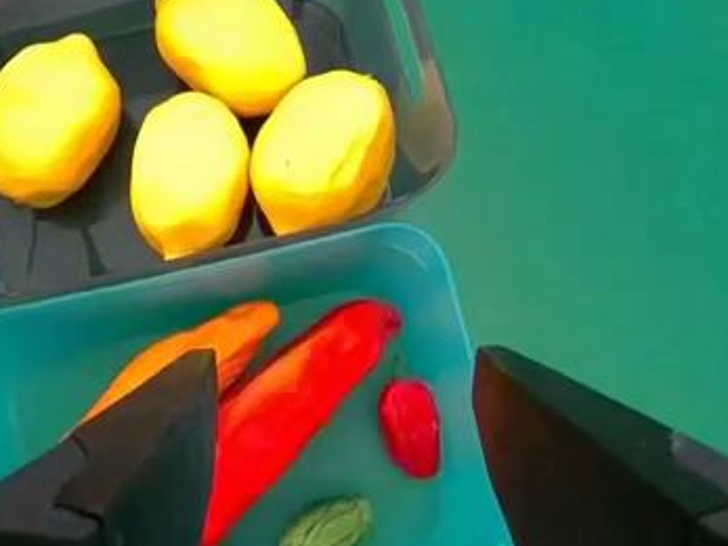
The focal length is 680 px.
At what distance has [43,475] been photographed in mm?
62

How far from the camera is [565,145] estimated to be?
1.120 feet

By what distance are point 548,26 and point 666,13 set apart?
0.194 feet

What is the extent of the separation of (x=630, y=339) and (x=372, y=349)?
0.13 metres

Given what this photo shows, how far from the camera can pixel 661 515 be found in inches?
2.64

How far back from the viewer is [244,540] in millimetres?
280

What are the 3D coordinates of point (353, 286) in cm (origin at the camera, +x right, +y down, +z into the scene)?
(-0.5, 0.6, 28.8)

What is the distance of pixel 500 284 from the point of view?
0.32 m

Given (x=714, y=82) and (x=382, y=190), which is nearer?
(x=382, y=190)

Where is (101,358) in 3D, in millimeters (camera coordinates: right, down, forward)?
(-114, 37, 285)

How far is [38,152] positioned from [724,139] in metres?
0.32

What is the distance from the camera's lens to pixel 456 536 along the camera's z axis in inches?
11.12

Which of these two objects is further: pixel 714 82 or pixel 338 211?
pixel 714 82

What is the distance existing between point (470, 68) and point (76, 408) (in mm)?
245

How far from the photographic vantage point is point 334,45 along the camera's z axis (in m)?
0.33

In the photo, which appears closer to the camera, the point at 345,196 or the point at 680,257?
the point at 345,196

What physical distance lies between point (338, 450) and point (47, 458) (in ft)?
0.77

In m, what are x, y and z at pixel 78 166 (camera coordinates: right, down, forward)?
(-0.123, -0.046, 0.281)

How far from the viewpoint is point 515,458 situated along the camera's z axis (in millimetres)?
96

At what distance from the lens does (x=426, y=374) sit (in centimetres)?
27.8
